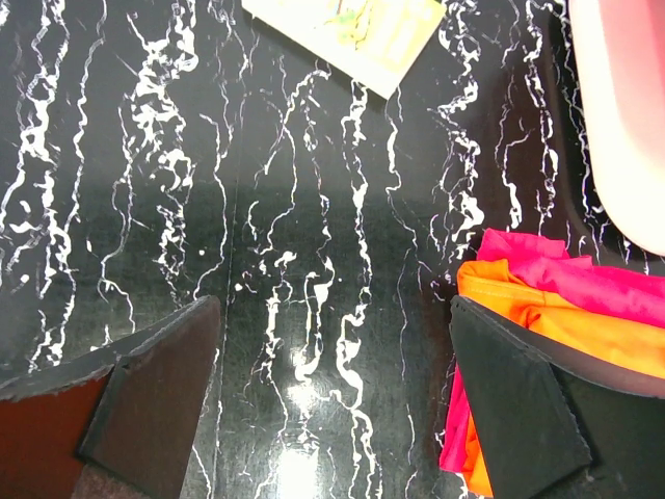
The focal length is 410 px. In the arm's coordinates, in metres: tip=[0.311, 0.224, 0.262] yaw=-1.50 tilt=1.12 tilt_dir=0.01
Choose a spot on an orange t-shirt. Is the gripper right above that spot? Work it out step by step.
Orange t-shirt: at (627, 343)
Where the gripper would land: (304, 338)
Offset right in the image ≈ 0.261 m
Offset up in the image ≈ -0.010 m
Image right, in the arm's axes = (cos(yaw), sin(yaw)) = (cos(-1.50), sin(-1.50)) = (0.071, -0.997)
Image up, in the arm's axes = (-sin(yaw), cos(yaw)) = (0.997, 0.071)
Move = offset right × image right + offset up × image up = 0.261 × (0.071, -0.997) + (-0.010) × (0.997, 0.071) = (0.009, -0.261) m
New position = tip + move = (0.311, 0.224) + (0.009, -0.261) = (0.320, -0.037) m
Length of the move = √(0.009² + (-0.261)²) = 0.261 m
Lined up (within 0.02 m)? 0.261 ≥ 0.02, so no
